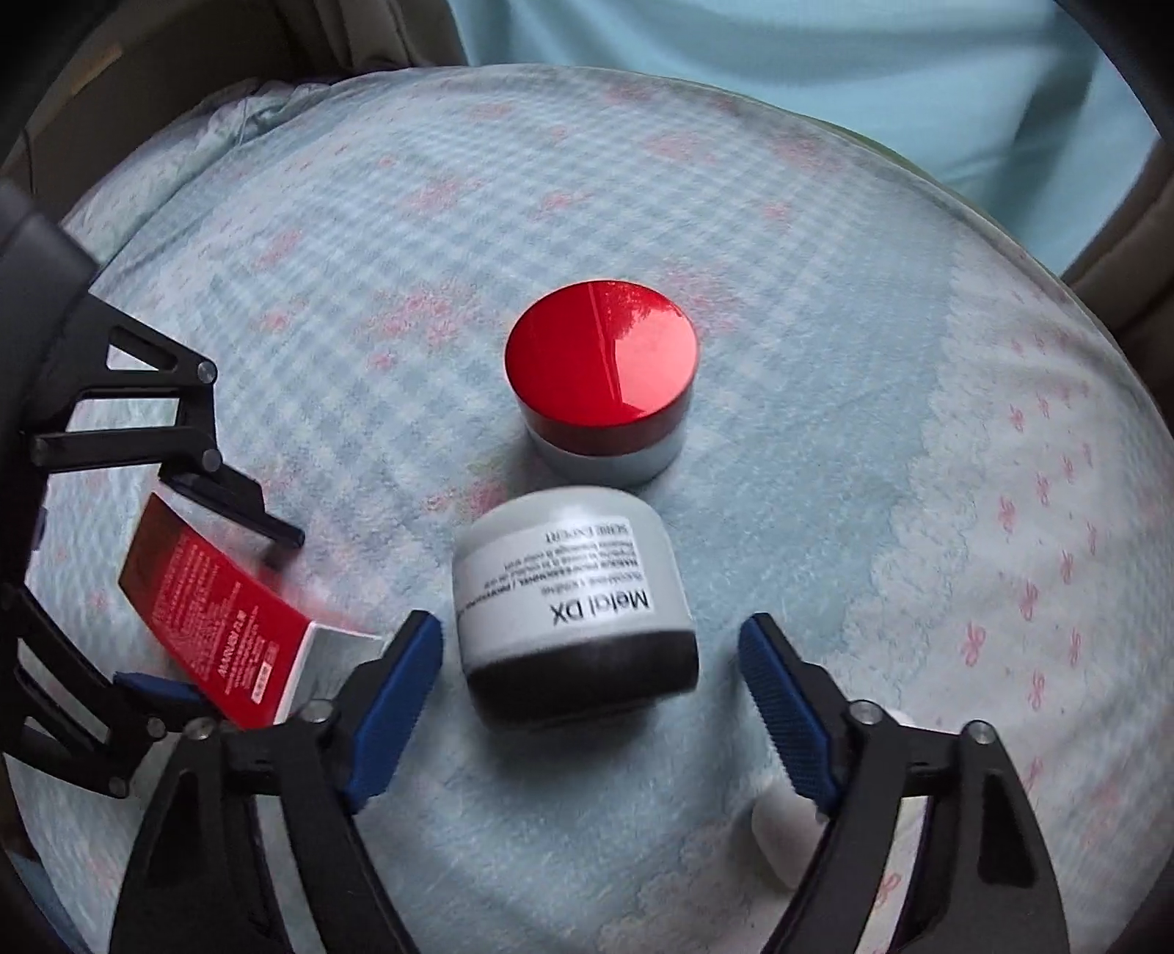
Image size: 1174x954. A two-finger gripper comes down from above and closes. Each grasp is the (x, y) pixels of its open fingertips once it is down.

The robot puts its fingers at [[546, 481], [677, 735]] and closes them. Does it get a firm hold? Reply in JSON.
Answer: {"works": true}

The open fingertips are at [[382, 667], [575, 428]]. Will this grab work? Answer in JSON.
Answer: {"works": false, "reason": "slips"}

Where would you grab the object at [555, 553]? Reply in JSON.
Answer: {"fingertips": [[436, 637], [715, 582]]}

